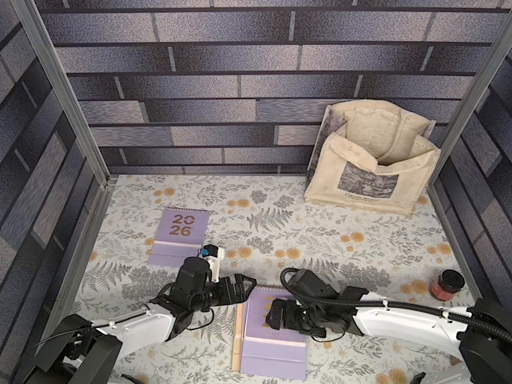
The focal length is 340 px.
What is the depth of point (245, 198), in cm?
117.5
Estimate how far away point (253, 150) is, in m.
1.194
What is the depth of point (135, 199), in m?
1.173
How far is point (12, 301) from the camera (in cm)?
79.8
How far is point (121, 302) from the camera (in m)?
0.933
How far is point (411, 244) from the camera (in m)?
1.055
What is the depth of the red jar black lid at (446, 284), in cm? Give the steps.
Endpoints: (434, 297), (459, 272)
Real size: about 9.4 cm
Apparent size = sqrt((459 - 434)^2 + (297 - 272)^2) = 35 px
Distance = focal length * real size / apparent size = 340 * 9.4 / 35 = 91.3 cm
